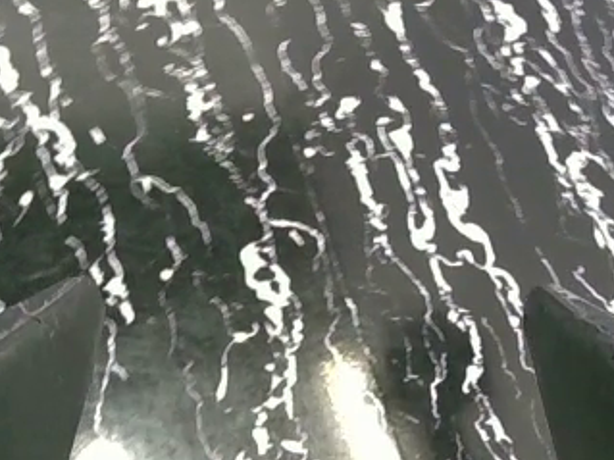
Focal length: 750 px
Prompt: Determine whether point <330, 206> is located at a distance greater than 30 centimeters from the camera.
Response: Yep

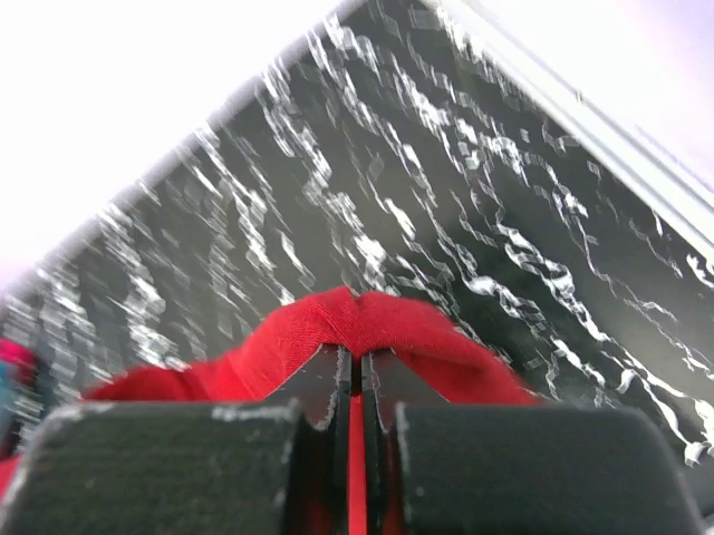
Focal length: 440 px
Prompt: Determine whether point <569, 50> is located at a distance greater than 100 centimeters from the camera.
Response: Nope

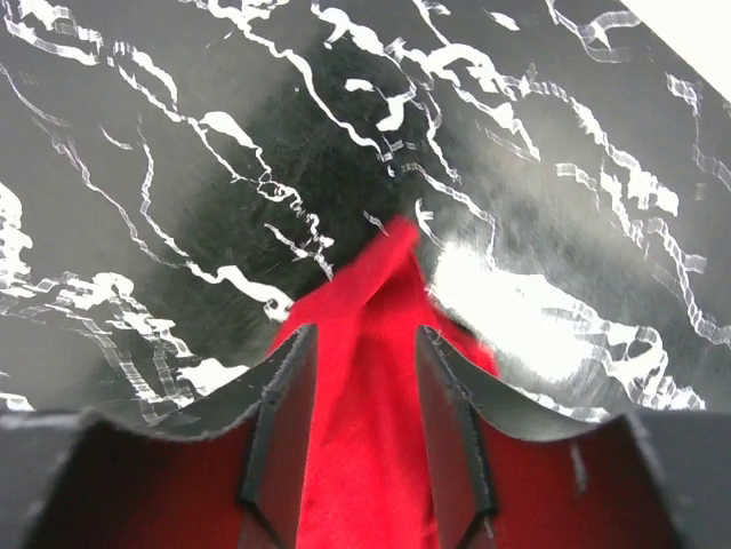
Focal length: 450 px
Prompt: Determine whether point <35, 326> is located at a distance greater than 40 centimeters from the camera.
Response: Nope

